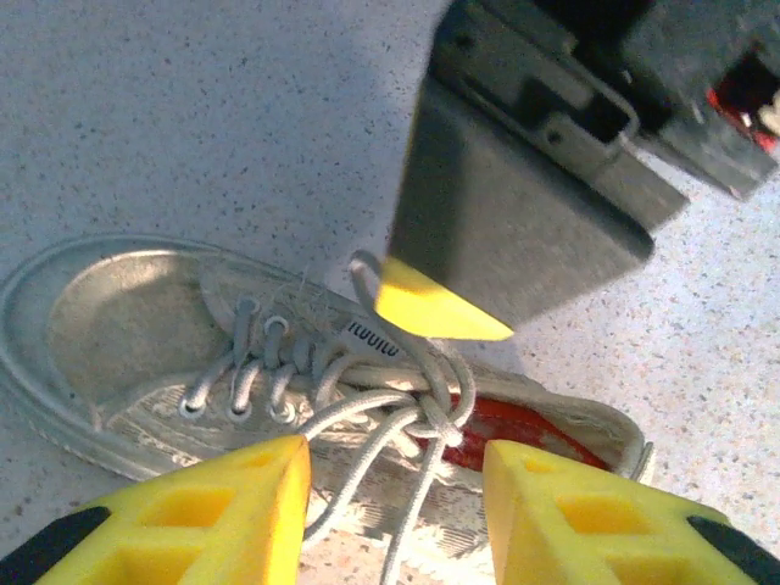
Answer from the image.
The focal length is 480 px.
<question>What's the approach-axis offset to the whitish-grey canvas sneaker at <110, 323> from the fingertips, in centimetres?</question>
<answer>8.1 centimetres</answer>
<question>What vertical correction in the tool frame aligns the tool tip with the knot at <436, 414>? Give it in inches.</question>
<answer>1.0 inches down</answer>
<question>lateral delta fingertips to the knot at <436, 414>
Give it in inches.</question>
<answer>0.5 inches to the right</answer>
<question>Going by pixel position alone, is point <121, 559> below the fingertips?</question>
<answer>Yes</answer>
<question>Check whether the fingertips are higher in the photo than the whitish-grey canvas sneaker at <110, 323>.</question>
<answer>No</answer>
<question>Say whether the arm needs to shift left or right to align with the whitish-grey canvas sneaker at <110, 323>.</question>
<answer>Left</answer>
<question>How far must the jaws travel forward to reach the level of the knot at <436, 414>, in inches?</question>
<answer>1.7 inches</answer>
